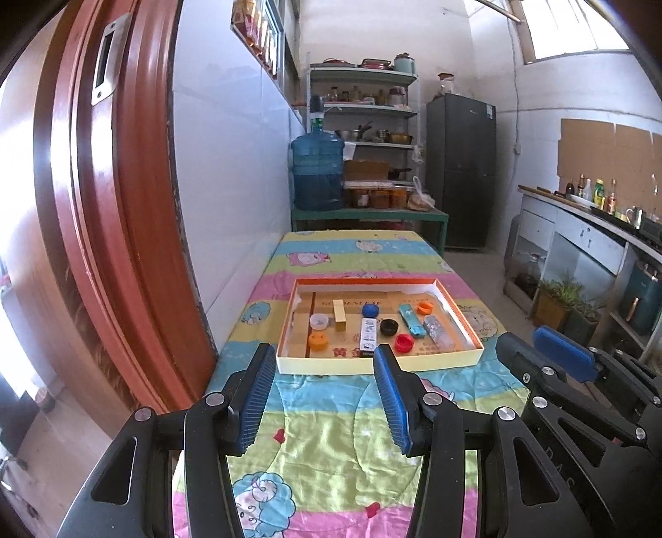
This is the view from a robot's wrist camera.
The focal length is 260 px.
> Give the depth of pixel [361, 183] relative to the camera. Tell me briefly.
Looks like 123cm.
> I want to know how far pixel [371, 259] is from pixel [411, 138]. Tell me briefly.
Just about 186cm.
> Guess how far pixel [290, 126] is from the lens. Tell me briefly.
It's 109cm away.
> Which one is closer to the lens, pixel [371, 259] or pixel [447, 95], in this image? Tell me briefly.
Pixel [371, 259] is nearer the lens.
